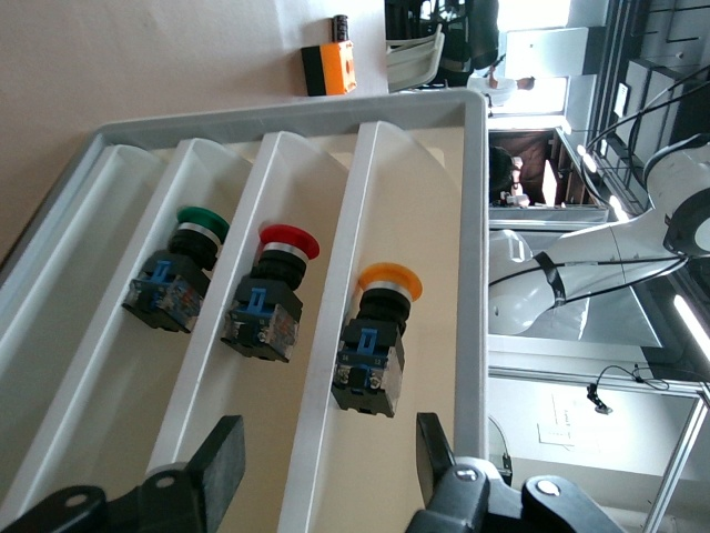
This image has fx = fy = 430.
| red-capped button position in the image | x=272, y=293 |
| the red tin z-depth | Can't see any red tin |
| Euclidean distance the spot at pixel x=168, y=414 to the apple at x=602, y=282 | Not found |
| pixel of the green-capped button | x=176, y=272 |
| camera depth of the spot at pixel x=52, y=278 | 27.3 centimetres |
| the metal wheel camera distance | Not in this picture |
